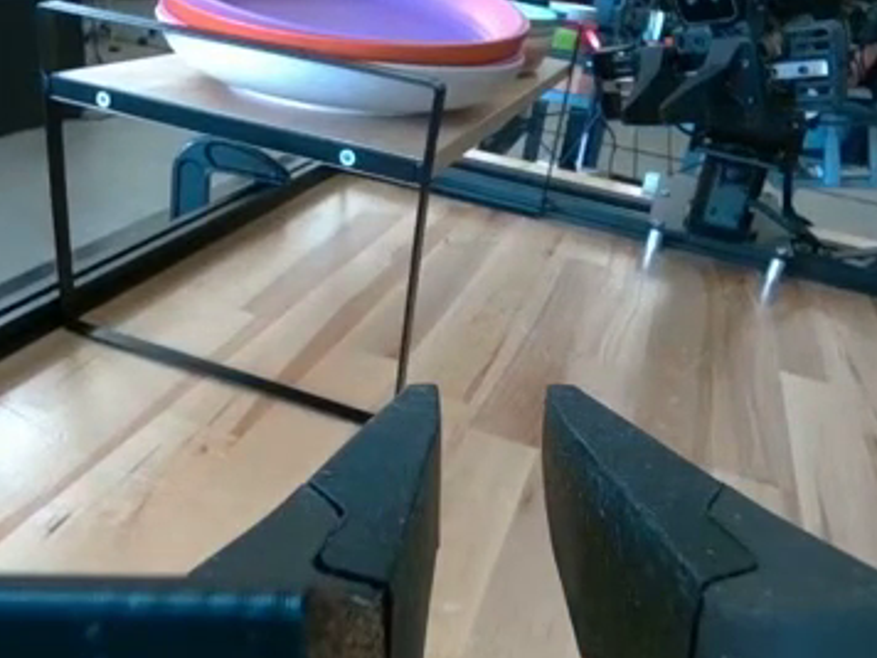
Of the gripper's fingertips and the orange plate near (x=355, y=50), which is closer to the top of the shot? the orange plate near (x=355, y=50)
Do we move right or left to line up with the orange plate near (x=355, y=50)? left
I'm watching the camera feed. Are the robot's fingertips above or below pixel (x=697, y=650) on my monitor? above
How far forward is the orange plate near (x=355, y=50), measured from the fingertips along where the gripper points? 26.9 centimetres
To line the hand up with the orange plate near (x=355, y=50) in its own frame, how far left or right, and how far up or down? 4.3 centimetres left; 3.1 centimetres up
